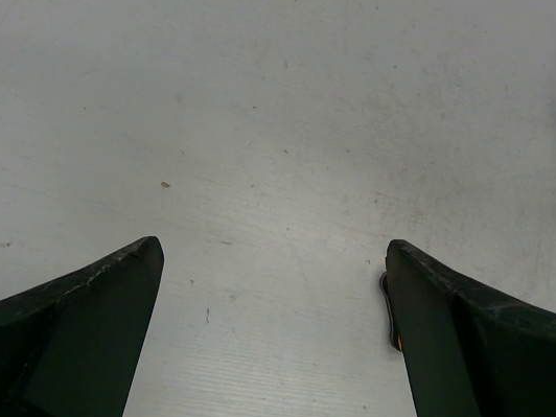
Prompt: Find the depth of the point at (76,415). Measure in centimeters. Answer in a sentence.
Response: From the lens, the point at (76,415) is about 9 cm away.

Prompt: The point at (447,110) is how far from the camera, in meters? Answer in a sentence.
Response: The point at (447,110) sits 0.41 m from the camera.

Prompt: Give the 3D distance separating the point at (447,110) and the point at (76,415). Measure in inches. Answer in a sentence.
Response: The segment joining the point at (447,110) and the point at (76,415) has a length of 16 in.

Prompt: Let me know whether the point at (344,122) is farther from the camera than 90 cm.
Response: no

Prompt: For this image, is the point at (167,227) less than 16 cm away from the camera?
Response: no

